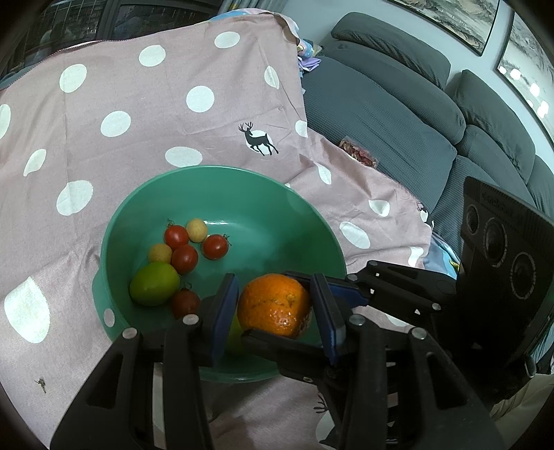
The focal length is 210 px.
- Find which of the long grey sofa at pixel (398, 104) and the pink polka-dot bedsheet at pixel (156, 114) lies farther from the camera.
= long grey sofa
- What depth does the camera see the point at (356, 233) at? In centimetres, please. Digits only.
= 38.9
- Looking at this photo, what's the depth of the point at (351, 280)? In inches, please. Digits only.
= 5.0
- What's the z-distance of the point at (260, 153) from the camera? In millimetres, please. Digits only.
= 456
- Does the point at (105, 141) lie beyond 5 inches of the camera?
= yes
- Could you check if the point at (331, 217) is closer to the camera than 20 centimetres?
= no
